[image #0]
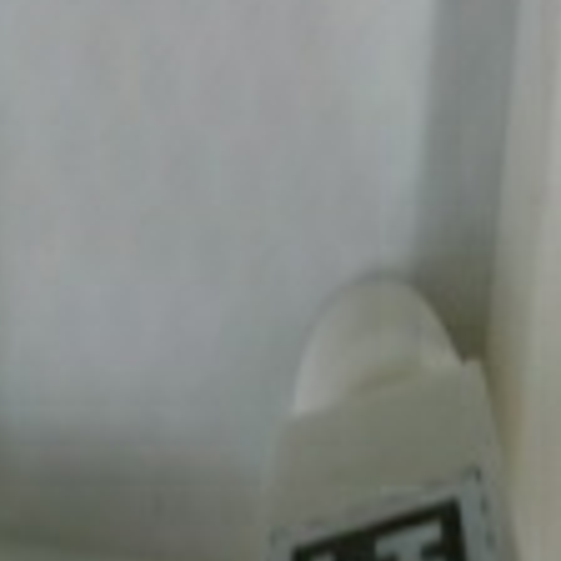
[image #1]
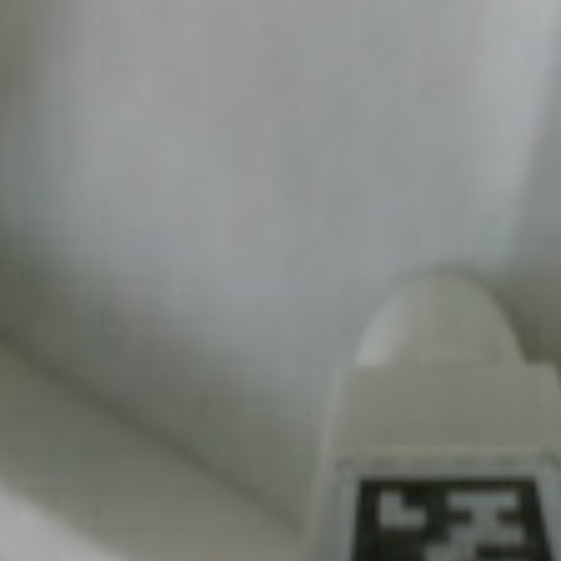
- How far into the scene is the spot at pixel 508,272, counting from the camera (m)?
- 0.129m
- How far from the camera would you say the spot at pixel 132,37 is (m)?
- 0.134m
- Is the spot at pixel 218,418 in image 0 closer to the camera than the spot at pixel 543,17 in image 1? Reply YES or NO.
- NO
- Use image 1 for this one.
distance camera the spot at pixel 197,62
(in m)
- 0.133m
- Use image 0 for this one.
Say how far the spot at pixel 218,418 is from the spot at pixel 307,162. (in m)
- 0.031m
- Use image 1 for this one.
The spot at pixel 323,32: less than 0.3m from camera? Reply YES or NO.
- YES
